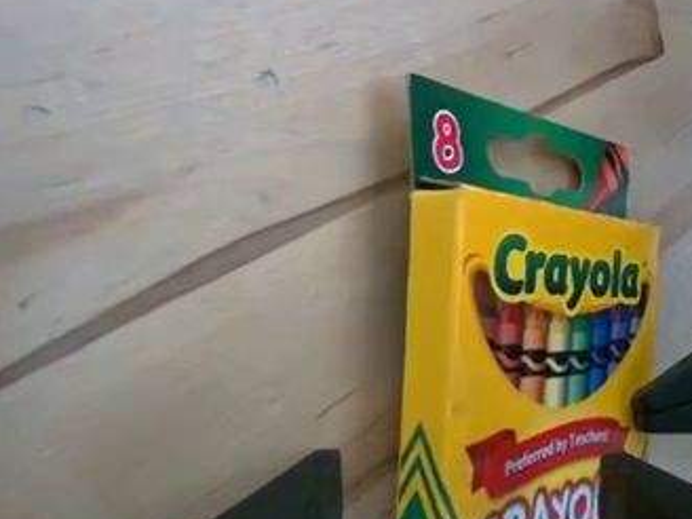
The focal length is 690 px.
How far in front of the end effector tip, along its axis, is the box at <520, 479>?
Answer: 0.014 m.
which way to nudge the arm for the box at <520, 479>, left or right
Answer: Right, that's it.
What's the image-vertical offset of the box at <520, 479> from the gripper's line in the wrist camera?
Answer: About 0.008 m down.
